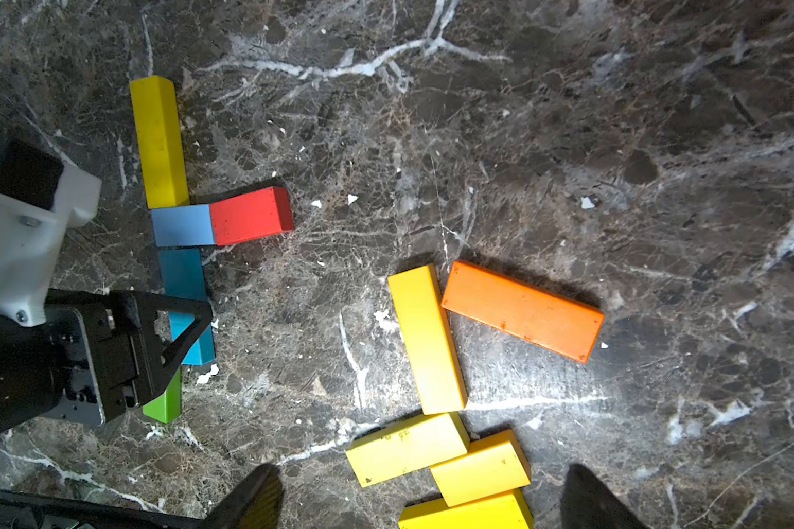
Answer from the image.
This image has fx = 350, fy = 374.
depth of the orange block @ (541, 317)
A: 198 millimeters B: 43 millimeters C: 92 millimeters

A: 198 millimeters

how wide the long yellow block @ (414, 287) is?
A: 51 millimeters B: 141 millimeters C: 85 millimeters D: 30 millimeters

D: 30 millimeters

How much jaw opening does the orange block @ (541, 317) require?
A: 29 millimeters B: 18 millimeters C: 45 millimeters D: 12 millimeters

A: 29 millimeters

